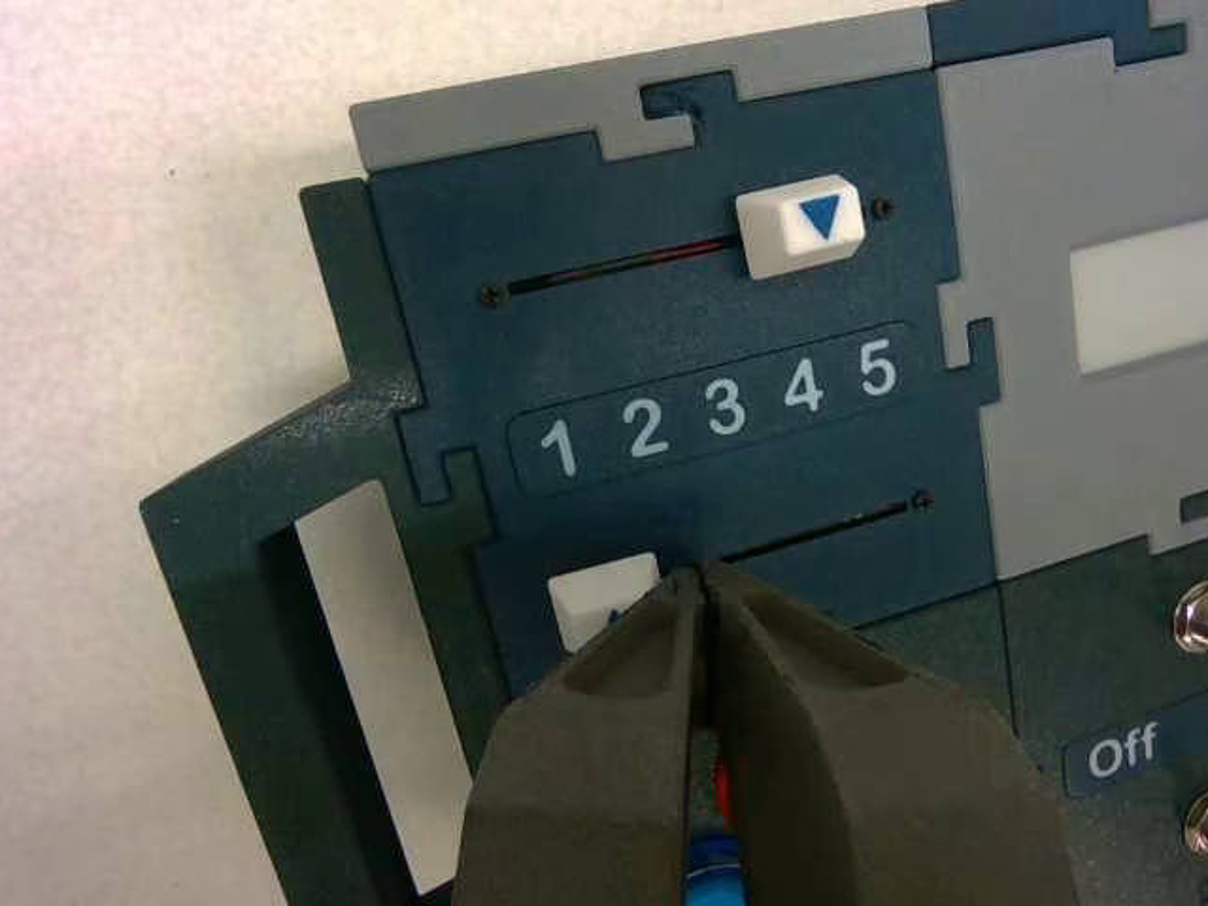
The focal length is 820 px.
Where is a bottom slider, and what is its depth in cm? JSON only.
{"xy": [599, 601], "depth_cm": 14.1}
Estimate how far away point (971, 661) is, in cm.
16.8
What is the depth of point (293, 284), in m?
0.205
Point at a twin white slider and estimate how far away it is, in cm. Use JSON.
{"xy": [801, 227], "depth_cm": 12.7}
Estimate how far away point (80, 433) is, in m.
0.200
